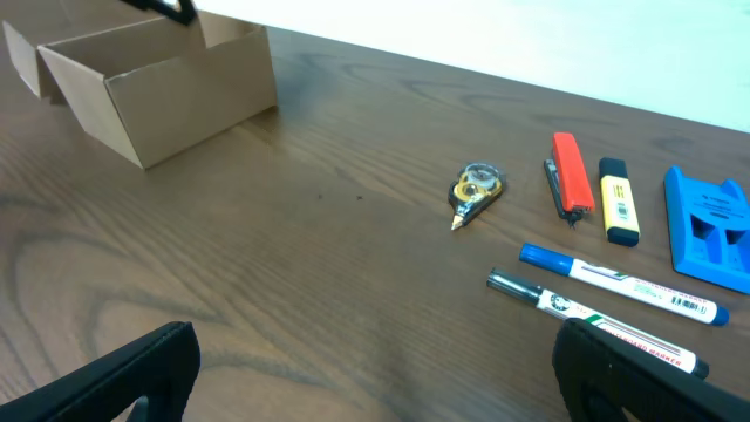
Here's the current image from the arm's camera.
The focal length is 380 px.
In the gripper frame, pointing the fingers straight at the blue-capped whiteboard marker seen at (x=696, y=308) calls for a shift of 8.9 in to the right and 4.0 in down.
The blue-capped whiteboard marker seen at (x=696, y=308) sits 11.2 in from the gripper's fingertips.
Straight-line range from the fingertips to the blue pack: 14.5 in.
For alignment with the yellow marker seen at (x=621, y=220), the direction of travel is right.
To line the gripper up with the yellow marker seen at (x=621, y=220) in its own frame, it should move 8.5 in to the right and 2.9 in down.
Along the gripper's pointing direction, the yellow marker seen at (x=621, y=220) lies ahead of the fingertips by 8.8 in.
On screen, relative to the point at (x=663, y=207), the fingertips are lower.
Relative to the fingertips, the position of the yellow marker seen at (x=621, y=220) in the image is higher.
